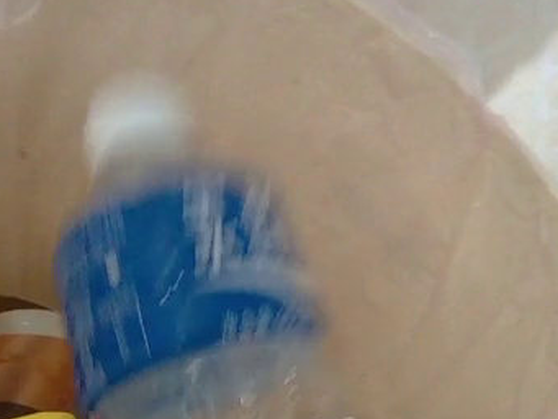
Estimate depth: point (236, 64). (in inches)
It's roughly 9.6 inches from the lens.
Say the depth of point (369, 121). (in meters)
Point (369, 121) sits about 0.234 meters away.
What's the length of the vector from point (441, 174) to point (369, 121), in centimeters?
Estimated: 3.4 centimeters.
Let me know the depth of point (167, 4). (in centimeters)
Looks like 23.0 centimeters.
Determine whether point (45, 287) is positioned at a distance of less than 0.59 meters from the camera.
Yes.
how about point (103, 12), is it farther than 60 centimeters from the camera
No.
